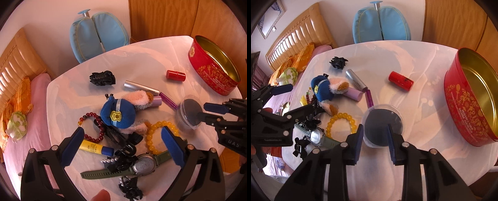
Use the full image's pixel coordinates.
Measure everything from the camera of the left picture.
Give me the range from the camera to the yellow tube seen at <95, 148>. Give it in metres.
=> I'd say 0.165 m.
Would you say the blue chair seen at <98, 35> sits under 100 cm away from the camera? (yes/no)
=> Yes
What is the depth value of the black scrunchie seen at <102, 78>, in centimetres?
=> It's 22.6 cm away.
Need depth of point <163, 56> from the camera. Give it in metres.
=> The camera is 0.280 m from point <163, 56>.
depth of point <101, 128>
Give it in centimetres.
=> It's roughly 18.0 cm from the lens.
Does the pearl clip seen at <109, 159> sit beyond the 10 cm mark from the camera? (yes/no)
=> Yes
